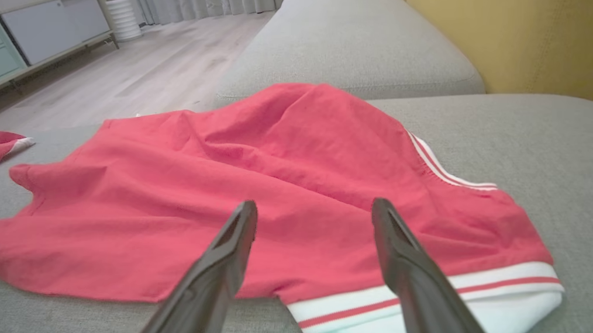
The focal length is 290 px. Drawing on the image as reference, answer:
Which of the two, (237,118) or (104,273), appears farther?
(237,118)

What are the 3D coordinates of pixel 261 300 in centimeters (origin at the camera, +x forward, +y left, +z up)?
(17.6, 2.2, -8.4)

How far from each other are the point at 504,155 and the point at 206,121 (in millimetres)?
297

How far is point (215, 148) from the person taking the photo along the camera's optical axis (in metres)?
0.288

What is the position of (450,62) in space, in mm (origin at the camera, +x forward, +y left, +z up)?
(557, -299, 202)

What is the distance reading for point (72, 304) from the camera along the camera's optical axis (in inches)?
7.60

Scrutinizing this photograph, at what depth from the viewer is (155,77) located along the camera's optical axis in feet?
6.214

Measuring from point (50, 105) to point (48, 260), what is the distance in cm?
204.9

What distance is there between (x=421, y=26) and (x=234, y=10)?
10.659 ft

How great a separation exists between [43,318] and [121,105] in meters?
1.647

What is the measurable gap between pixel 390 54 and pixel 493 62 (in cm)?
19.6

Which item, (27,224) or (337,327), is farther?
(27,224)

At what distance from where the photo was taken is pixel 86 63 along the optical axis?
2.488m

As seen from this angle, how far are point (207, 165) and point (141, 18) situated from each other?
4158 mm

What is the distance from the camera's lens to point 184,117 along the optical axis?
1.103ft

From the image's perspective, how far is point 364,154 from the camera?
0.242 meters

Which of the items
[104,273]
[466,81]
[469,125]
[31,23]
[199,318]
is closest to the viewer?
[199,318]

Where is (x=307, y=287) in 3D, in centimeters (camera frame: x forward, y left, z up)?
(16.5, -0.6, -7.2)

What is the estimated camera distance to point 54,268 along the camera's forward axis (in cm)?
20.8

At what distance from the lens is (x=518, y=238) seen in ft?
0.567

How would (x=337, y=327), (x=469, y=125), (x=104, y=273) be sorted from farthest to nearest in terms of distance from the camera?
(x=469, y=125) → (x=104, y=273) → (x=337, y=327)

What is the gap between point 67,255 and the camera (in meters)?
0.212
